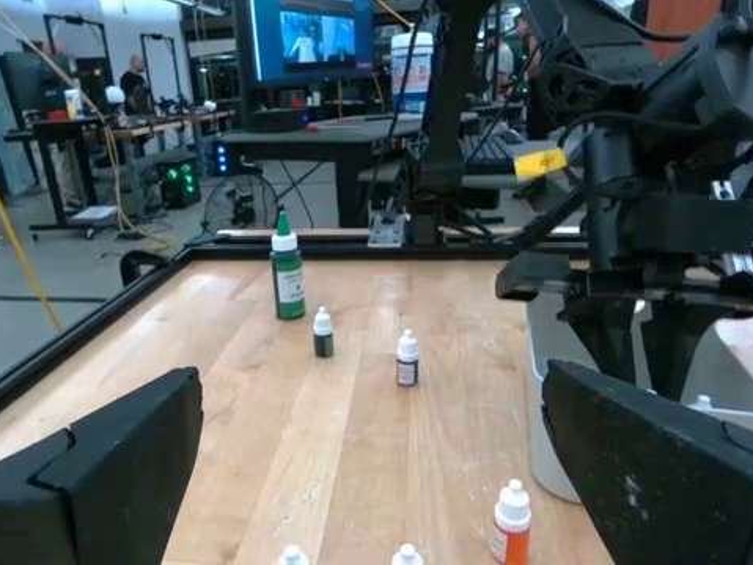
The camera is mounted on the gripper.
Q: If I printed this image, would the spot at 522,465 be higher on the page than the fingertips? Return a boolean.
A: false
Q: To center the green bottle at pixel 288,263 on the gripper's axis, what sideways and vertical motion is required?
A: 4.8 centimetres left, 11.0 centimetres down
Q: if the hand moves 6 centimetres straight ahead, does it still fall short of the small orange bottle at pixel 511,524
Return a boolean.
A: true
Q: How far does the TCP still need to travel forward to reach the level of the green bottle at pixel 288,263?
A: around 43.2 centimetres
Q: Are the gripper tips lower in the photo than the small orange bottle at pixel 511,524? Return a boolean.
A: false
